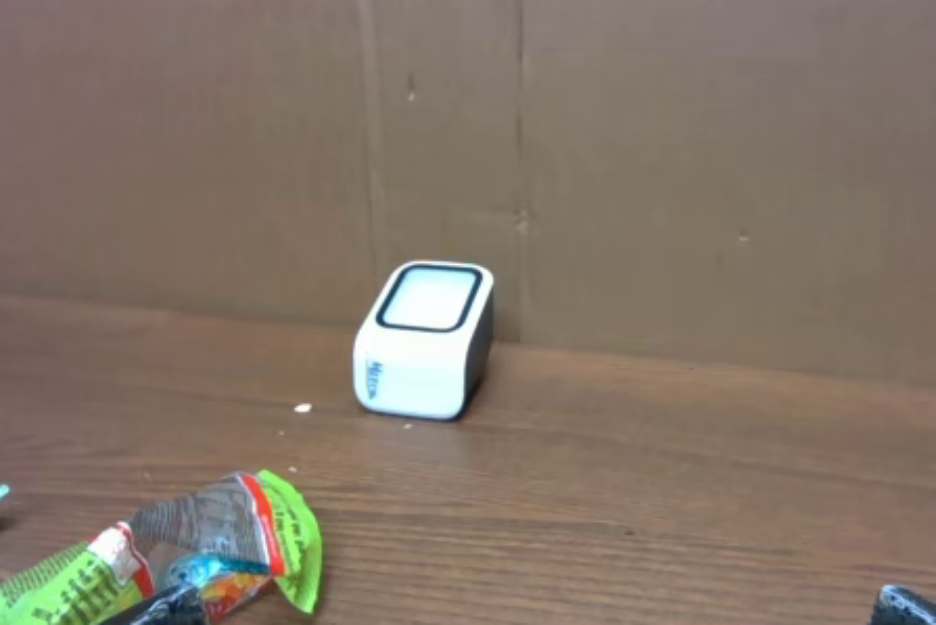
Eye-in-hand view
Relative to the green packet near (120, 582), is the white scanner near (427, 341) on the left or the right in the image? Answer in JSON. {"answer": "right"}
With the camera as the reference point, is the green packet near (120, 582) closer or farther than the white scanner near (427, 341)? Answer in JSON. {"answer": "closer"}
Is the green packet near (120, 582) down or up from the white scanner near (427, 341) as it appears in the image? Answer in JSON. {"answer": "down"}
